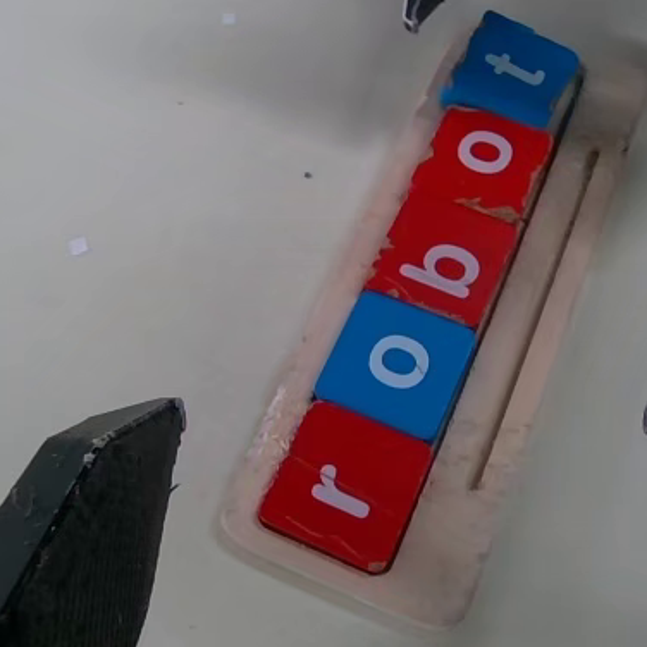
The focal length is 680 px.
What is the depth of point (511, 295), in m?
0.179
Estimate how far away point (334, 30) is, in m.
0.217
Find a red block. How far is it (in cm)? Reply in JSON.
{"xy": [341, 496], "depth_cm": 15.6}
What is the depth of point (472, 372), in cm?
17.1
